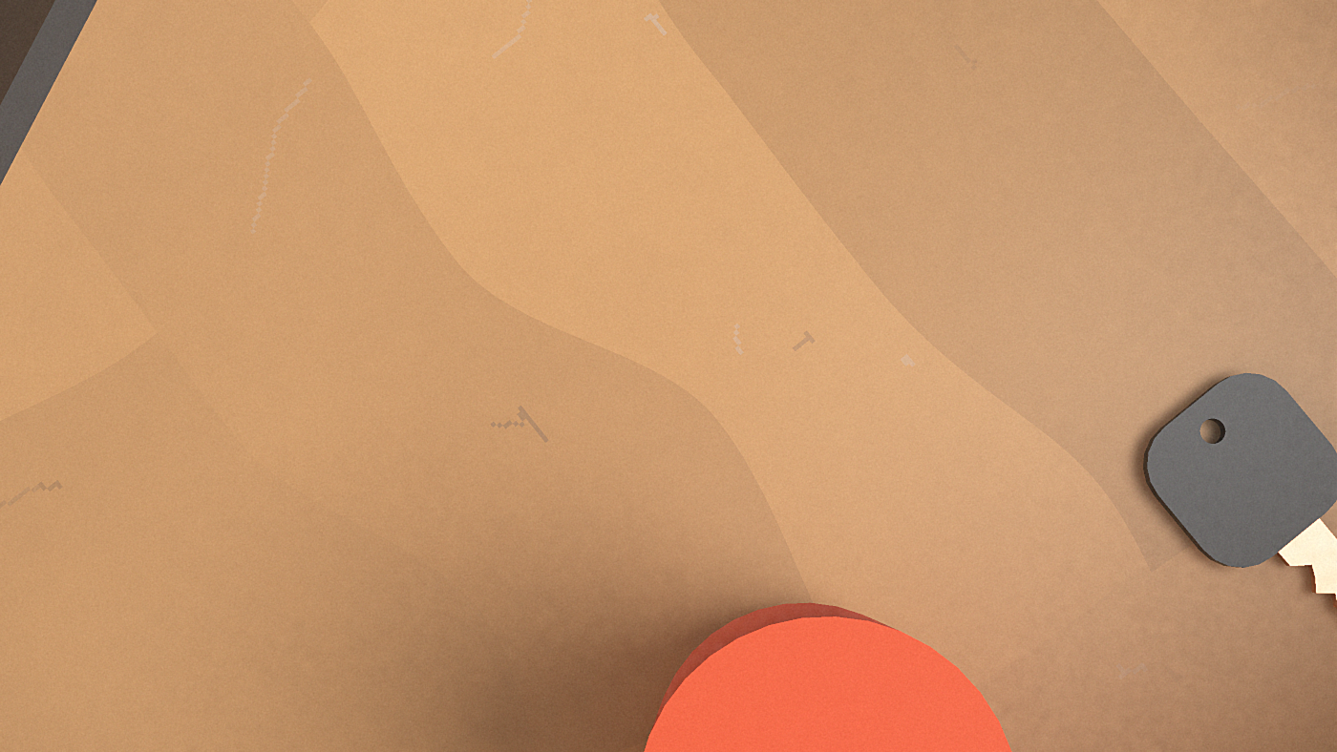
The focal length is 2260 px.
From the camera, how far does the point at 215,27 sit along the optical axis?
1.209 ft

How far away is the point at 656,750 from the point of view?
283 millimetres

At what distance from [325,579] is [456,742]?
1.31 inches

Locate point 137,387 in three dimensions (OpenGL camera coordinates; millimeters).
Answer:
(-86, -2, -364)

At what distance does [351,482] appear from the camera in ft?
1.188

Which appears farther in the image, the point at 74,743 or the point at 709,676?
the point at 74,743

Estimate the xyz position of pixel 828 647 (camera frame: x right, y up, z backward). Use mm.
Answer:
(20, -34, -283)

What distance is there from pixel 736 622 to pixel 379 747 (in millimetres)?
63

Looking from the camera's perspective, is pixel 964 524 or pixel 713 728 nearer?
pixel 713 728

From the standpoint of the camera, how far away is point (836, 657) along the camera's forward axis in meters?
0.283

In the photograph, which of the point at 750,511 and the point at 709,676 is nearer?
the point at 709,676

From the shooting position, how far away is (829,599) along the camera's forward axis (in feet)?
1.178

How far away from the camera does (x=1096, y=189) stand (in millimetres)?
363

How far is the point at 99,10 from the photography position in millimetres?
369

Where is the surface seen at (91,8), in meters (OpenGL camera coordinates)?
(-0.056, 0.035, -0.218)

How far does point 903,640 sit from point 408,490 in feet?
0.352

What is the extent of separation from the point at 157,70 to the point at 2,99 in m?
0.165

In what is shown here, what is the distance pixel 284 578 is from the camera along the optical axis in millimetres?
361

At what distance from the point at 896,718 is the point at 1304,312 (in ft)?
0.393

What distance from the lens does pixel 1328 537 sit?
355mm

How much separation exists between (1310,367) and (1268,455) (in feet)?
0.054
